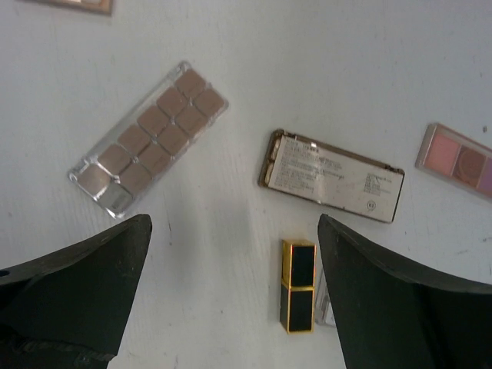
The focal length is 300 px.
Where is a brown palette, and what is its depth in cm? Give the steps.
Location: (333, 175)
Opposite edges: (265, 156), (399, 196)
Apparent size = sqrt((399 - 265)^2 + (196 - 156)^2) = 140 px
Actual size ≈ 13.0 cm
Depth = focal length * actual size / apparent size = 300 * 13.0 / 140 = 27.9 cm
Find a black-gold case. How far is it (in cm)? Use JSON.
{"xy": [297, 286], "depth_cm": 24.6}
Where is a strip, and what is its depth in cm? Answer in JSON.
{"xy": [151, 138], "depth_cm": 23.7}
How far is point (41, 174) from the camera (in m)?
0.231
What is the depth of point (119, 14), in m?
0.241
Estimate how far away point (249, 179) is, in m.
0.260
